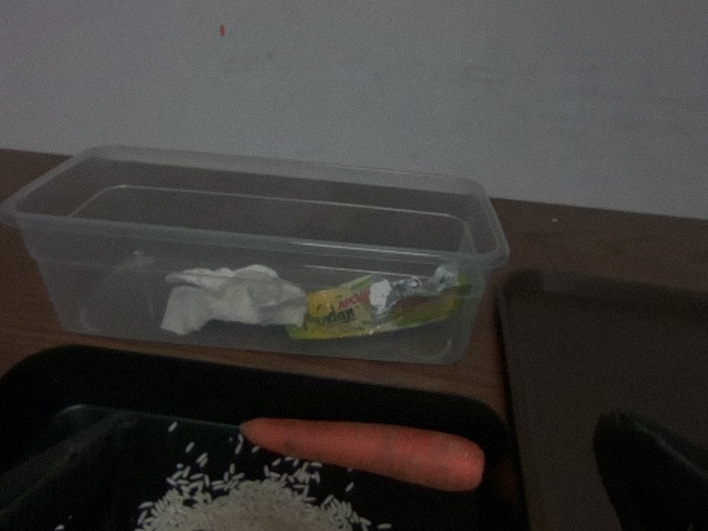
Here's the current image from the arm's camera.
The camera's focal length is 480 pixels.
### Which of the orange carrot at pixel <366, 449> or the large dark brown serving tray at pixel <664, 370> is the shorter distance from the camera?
The orange carrot

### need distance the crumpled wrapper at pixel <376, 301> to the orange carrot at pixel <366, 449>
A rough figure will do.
94 mm

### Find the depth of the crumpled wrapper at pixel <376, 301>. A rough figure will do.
313 mm

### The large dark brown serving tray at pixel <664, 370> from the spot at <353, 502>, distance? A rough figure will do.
265 mm

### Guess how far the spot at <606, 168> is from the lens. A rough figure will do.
588 mm

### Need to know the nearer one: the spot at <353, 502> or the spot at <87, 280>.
The spot at <353, 502>

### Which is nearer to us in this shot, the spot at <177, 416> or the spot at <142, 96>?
The spot at <177, 416>

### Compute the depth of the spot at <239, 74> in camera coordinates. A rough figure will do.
567 mm

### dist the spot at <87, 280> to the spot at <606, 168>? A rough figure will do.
577 mm

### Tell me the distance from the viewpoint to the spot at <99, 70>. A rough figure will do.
577 mm

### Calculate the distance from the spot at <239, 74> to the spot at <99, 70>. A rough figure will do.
168 mm

